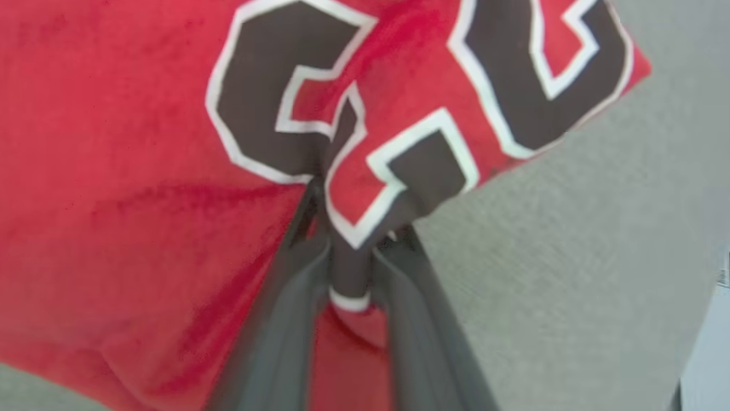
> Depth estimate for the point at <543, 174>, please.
20.1 cm
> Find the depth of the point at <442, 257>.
18.2 cm
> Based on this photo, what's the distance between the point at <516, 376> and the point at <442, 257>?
7.9 cm
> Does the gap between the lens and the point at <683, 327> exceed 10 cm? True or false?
true
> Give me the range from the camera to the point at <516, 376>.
21.2 cm
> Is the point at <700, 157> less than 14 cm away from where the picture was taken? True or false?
false
